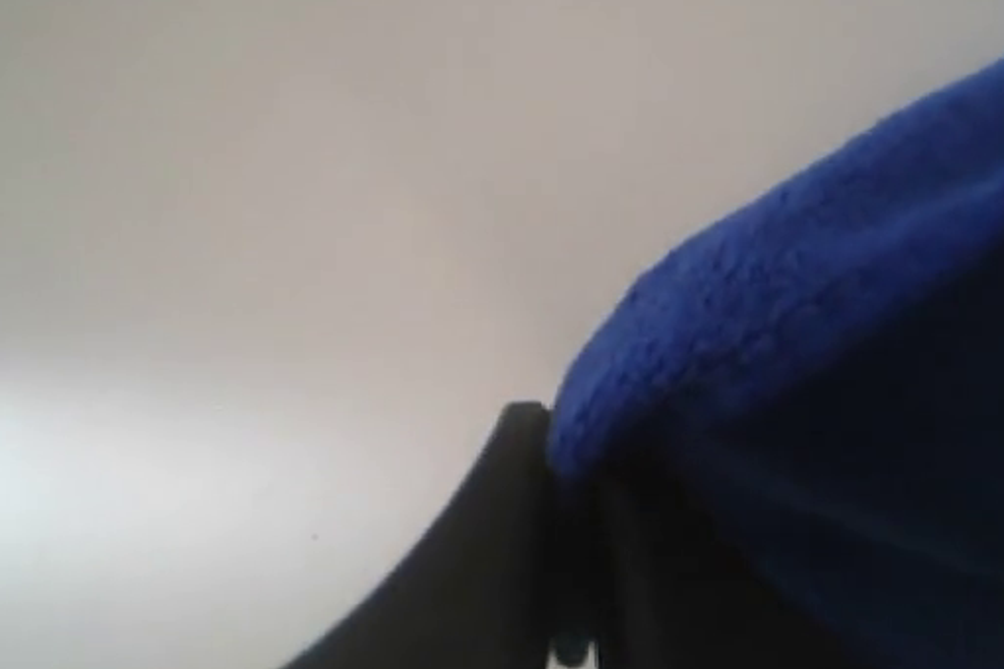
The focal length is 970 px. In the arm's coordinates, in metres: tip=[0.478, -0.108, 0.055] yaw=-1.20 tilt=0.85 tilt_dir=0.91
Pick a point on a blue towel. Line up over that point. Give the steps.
Blue towel: pixel (908, 366)
Going straight down, the gripper lands at: (700, 493)
Offset right in the picture ≈ 0.035 m
Offset up in the picture ≈ 0.015 m
Picture right, in the arm's axes = (cos(yaw), sin(yaw)) = (cos(-1.20), sin(-1.20)) = (0.362, -0.932)
Picture up, in the arm's axes = (-sin(yaw), cos(yaw)) = (0.932, 0.362)
Move = offset right × picture right + offset up × picture up = 0.035 × (0.362, -0.932) + 0.015 × (0.932, 0.362) = (0.027, -0.027) m
New position = tip + move = (0.478, -0.108) + (0.027, -0.027) = (0.505, -0.135) m
Length of the move = √(0.027² + (-0.027)²) = 0.038 m
Lined up before the move (within 0.02 m)? 0.038 ≥ 0.02, so no
